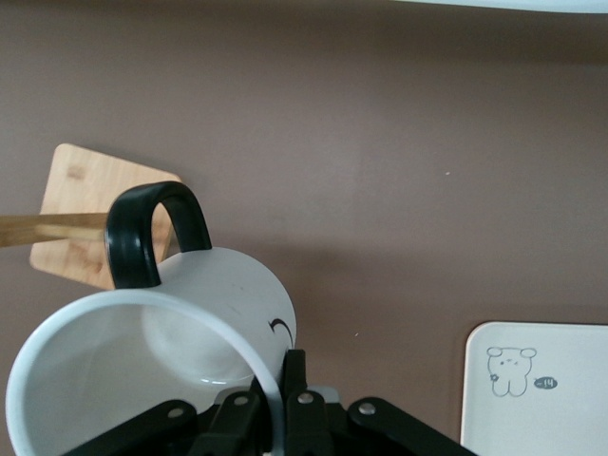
| pixel (564, 18) distance from lens | 42 centimeters |
| pixel (503, 427) depth value | 45 centimeters |
| depth at pixel (332, 358) | 46 centimeters |
| pixel (29, 104) range from camera | 45 centimeters |
| pixel (13, 331) distance from lens | 47 centimeters |
| spatial distance pixel (445, 290) to pixel (503, 427) | 19 centimeters |
| Euclidean distance pixel (13, 331) to pixel (564, 18) | 77 centimeters |
